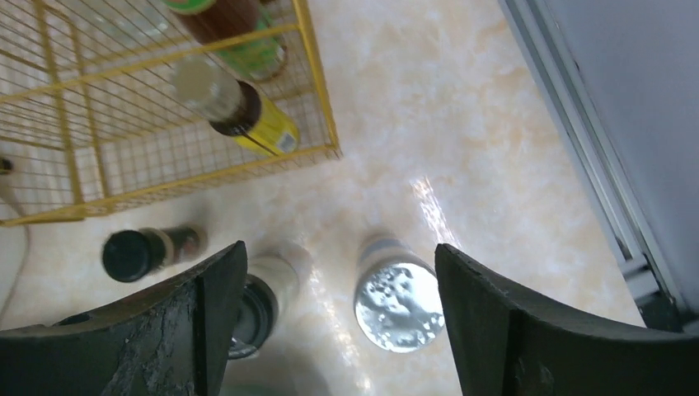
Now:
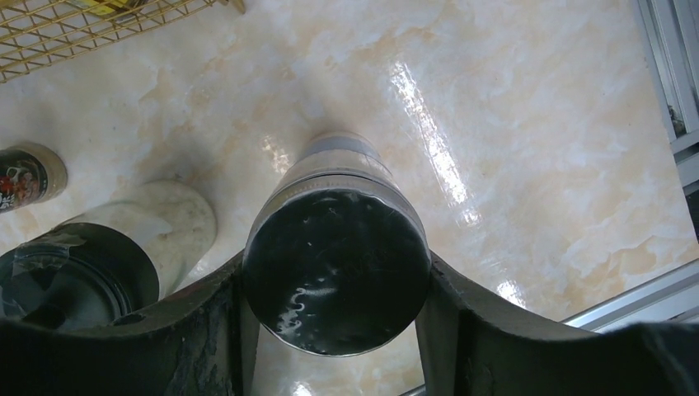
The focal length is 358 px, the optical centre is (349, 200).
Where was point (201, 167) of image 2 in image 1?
[295, 249]
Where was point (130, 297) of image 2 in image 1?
[269, 317]
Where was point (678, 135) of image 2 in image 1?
[627, 259]
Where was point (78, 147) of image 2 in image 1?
[219, 228]
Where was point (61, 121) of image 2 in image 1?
[213, 211]
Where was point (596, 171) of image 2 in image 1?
[567, 278]
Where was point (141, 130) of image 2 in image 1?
[261, 222]
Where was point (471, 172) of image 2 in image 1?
hidden
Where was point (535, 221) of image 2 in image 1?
hidden
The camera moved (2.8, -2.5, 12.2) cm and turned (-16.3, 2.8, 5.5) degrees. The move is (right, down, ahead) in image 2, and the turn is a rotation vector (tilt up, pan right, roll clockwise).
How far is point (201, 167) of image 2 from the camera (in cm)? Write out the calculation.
In image 1: (295, 249)
Lens distortion: small
Corrected for the turn = (295, 249) rotated by (16.3, -2.8, -5.5) degrees = (277, 152)
Shift in x = 277 - 201 = 76 px
Pixels from centre = 277 - 349 = -72 px
Depth = (focal length × move right - pixels from centre × move ahead) / shift = (358 × 2.8 - (-72) × 12.2) / 76 = (1002.4 - (-878.4)) / 76 = 1880.8 / 76 = 24.7 cm
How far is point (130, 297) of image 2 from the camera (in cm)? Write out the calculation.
In image 1: (269, 317)
Lens distortion: small
Corrected for the turn = (269, 317) rotated by (16.3, -2.8, -5.5) degrees = (261, 220)
Shift in x = 261 - 130 = 131 px
Pixels from centre = 261 - 349 = -88 px
Depth = (focal length × move right - pixels from centre × move ahead) / shift = (358 × 2.8 - (-88) × 12.2) / 131 = (1002.4 - (-1073.6)) / 131 = 2076 / 131 = 15.8 cm
